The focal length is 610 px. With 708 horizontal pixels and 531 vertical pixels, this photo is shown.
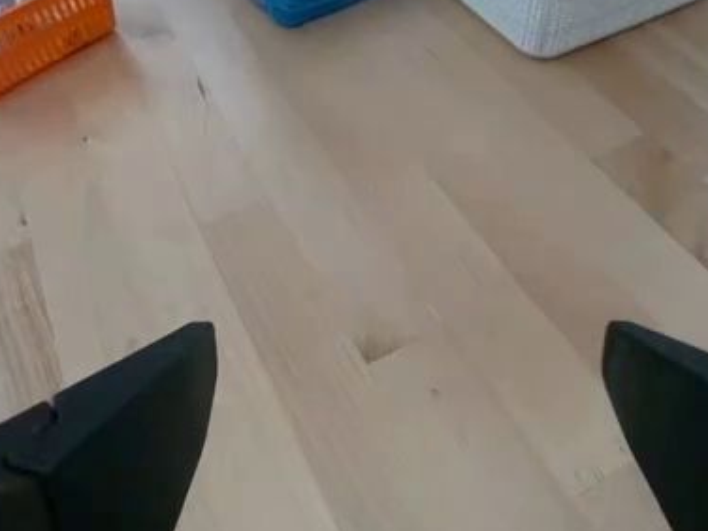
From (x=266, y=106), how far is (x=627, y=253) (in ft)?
0.827

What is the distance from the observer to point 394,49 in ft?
1.477

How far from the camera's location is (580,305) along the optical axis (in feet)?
1.043

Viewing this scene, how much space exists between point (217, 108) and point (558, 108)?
23.3cm

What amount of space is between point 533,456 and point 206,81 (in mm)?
333

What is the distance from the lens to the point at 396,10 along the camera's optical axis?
47.8 cm

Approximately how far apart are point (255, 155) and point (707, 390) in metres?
0.346

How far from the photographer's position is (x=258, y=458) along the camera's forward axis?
283mm

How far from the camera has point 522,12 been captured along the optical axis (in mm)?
409

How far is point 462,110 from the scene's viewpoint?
1.339ft

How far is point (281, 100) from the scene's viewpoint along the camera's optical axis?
1.392ft

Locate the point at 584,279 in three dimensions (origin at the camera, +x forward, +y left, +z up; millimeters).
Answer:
(327, -124, -7)

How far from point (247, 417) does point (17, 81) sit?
32.5 cm

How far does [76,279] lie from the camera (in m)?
0.348

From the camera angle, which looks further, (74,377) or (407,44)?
(407,44)

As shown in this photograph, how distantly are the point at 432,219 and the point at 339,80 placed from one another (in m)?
0.142

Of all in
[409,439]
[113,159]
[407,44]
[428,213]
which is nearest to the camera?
[409,439]

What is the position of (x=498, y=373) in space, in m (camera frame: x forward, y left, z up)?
(0.299, -0.071, -0.053)

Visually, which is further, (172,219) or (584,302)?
(172,219)

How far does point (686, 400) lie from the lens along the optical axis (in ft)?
0.276

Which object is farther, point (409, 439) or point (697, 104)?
point (697, 104)

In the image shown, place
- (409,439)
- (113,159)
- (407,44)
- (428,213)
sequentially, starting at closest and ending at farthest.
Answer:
(409,439), (428,213), (113,159), (407,44)

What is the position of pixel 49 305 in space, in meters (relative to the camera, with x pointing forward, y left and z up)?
(0.339, 0.168, -0.022)
